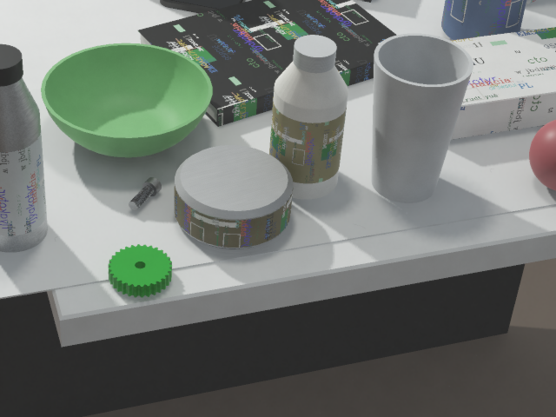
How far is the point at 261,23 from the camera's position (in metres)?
1.08

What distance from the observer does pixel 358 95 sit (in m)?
1.04

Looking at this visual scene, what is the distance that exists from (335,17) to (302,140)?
0.25 m

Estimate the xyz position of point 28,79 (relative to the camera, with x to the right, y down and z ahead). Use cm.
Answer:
(-20.7, -10.7, 102.5)

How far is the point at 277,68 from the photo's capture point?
3.381ft

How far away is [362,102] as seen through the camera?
1028 mm

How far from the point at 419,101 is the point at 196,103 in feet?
0.65

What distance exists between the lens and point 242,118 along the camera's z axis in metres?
1.00

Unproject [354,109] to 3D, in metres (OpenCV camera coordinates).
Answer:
(0.063, -0.081, 1.019)

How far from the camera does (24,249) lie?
2.812ft

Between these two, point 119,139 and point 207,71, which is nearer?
point 119,139

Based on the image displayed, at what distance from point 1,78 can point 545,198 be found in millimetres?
420

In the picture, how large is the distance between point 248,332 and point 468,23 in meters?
0.92

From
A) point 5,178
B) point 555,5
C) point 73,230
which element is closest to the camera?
point 5,178

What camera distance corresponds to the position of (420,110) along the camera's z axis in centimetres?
86.4

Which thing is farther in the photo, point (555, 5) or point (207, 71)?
point (555, 5)

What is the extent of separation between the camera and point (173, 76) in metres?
0.99
